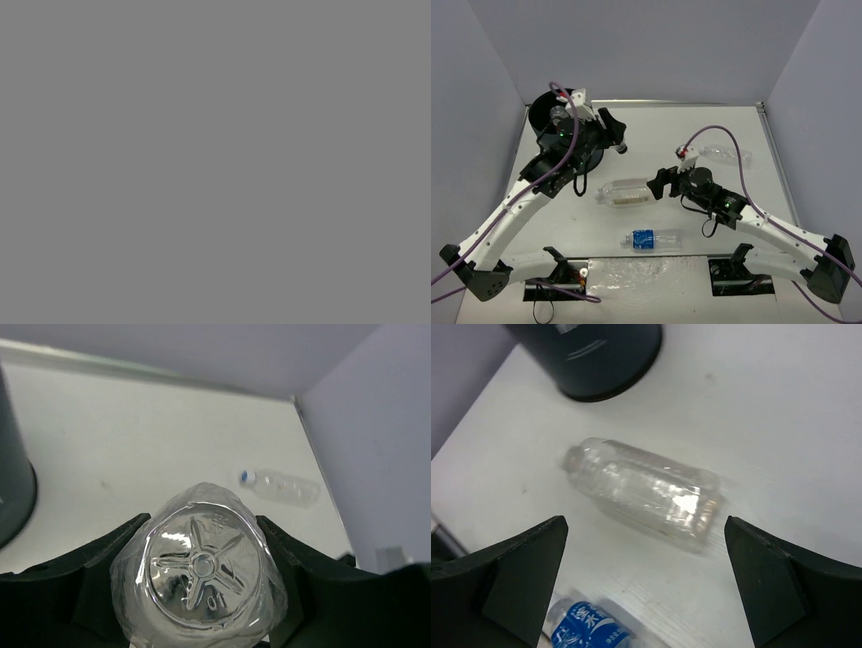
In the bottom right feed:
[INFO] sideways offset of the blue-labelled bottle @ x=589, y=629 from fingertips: Left: 58 millimetres.
